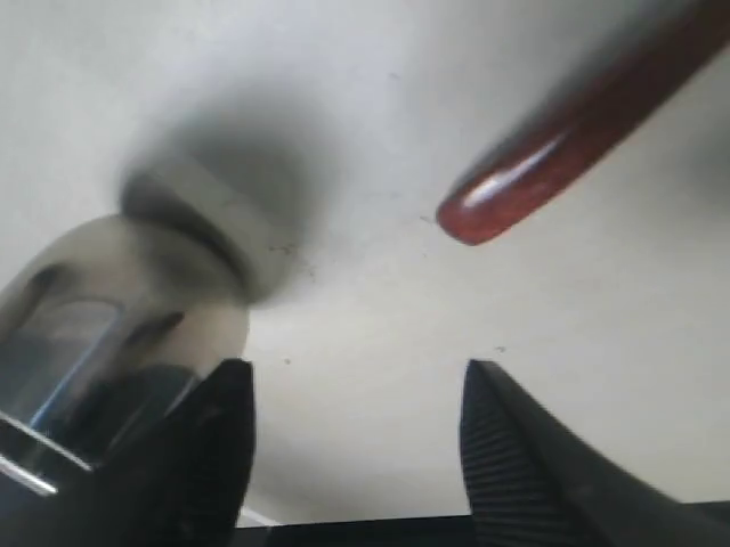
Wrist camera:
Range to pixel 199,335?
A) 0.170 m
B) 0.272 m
A) 0.170 m
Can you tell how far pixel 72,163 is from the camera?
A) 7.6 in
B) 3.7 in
A) 7.6 in
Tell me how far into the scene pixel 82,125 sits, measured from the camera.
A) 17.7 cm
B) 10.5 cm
A) 17.7 cm
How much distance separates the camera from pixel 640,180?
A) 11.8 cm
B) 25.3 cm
A) 11.8 cm
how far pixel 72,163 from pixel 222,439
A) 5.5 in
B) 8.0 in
A) 5.5 in
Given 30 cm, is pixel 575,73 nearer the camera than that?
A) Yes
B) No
A) Yes
